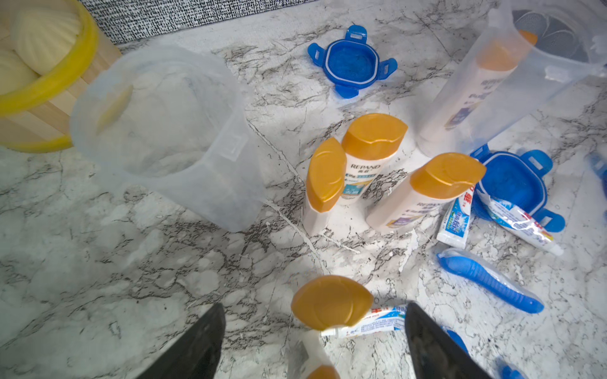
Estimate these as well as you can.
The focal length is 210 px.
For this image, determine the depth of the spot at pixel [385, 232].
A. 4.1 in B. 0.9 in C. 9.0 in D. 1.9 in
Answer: C.
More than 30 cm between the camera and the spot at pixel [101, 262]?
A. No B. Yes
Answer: A.
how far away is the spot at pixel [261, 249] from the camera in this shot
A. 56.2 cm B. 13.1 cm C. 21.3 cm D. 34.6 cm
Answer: C.
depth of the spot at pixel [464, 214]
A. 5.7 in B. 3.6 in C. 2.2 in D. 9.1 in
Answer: D.
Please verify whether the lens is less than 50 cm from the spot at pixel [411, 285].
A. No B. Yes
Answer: B.
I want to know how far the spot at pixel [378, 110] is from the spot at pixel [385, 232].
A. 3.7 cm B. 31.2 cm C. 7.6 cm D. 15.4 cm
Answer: D.
